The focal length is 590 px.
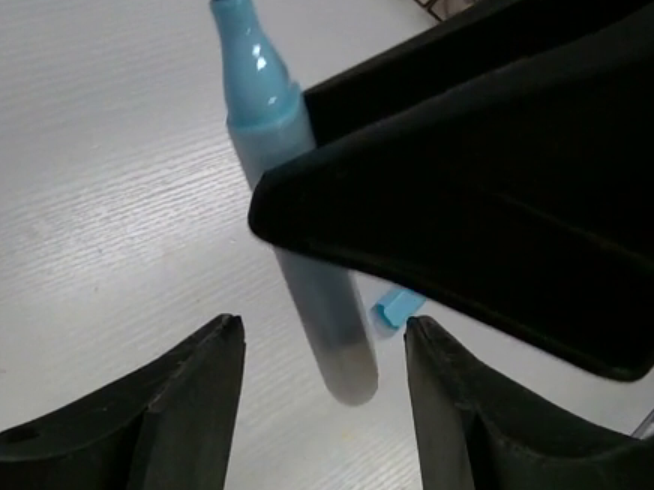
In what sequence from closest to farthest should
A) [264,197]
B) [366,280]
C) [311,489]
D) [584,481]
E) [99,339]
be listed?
[584,481] → [264,197] → [99,339] → [311,489] → [366,280]

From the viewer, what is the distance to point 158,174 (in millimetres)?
354

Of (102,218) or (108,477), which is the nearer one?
(108,477)

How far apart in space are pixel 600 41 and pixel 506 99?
0.054 ft

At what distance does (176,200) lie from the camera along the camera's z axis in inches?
13.94

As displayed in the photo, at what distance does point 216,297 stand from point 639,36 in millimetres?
291

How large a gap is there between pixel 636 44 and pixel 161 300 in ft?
0.953

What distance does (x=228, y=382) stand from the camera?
132mm

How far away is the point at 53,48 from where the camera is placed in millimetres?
348

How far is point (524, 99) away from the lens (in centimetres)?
9.1

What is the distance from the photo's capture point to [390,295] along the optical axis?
39.5 cm

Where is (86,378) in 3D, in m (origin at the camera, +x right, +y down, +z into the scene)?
(-0.124, 0.069, 0.304)

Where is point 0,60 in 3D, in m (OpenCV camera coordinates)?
(-0.181, -0.102, 0.332)

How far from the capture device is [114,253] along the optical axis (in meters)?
0.329

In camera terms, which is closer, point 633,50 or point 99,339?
point 633,50

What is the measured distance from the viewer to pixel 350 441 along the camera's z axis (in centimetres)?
35.8

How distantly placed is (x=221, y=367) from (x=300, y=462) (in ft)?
0.783

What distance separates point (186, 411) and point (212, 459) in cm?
2.2

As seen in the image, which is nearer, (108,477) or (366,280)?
(108,477)

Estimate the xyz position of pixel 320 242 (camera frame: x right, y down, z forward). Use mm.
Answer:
(-1, -1, 111)

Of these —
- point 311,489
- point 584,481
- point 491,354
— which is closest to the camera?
point 584,481

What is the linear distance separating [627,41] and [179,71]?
0.336 meters

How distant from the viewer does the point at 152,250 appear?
1.111 ft
